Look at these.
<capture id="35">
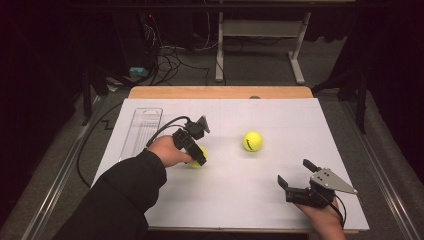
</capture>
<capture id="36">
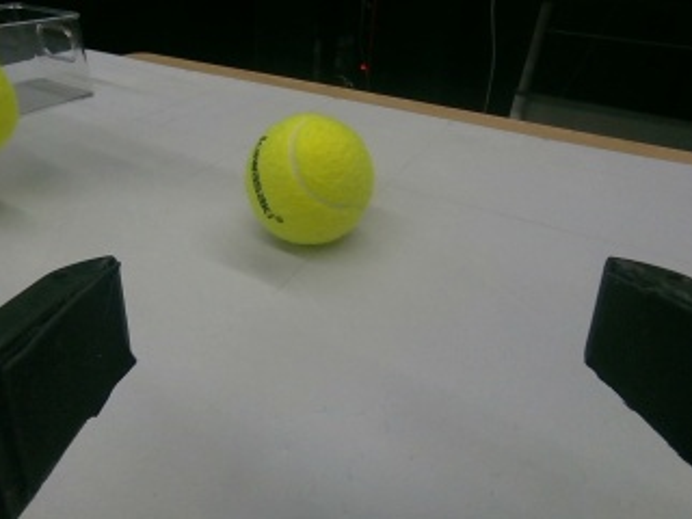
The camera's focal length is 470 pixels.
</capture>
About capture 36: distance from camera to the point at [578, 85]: 1.44 m.
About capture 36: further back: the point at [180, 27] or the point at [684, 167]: The point at [180, 27].
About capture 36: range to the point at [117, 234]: 0.25 m.
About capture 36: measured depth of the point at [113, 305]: 0.08 m.
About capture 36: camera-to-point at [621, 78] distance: 1.38 m.
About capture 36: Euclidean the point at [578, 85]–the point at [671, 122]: 0.27 m.
